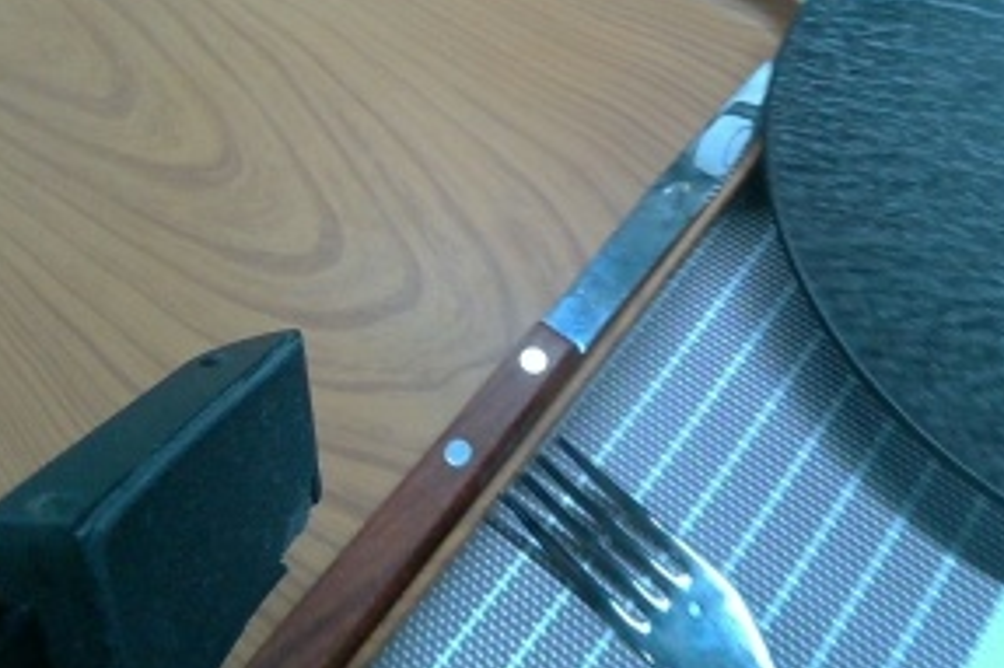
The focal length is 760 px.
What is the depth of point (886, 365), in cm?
16.5
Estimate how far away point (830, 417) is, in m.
0.18
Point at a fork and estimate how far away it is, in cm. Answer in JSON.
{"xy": [659, 589], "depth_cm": 16.7}
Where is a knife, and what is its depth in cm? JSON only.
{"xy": [519, 417], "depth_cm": 17.3}
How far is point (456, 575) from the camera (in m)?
0.17
